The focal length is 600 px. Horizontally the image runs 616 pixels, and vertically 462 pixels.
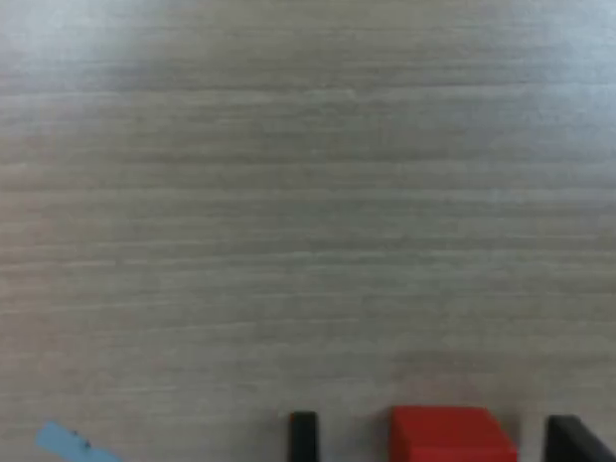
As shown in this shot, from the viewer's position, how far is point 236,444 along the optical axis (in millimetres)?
164

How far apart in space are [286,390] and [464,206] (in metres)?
0.068

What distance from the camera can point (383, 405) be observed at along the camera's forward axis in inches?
6.49

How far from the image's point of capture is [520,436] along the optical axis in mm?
168

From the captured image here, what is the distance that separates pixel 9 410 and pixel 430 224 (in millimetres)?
120

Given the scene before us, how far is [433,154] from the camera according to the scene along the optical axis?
15.8cm

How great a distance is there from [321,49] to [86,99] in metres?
0.060

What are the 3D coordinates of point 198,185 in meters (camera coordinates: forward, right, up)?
(0.156, -0.028, 0.012)

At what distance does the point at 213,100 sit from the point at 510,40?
0.077 meters

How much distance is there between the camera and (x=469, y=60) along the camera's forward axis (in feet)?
0.510

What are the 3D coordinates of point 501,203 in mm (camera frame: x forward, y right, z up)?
(160, 51, 7)

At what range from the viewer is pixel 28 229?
155 mm

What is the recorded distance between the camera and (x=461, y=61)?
6.12 inches

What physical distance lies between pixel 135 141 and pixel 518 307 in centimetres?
10.9

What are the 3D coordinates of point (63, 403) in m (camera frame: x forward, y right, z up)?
(0.160, -0.064, -0.045)

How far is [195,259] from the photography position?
6.21 inches

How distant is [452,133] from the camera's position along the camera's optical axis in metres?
0.157
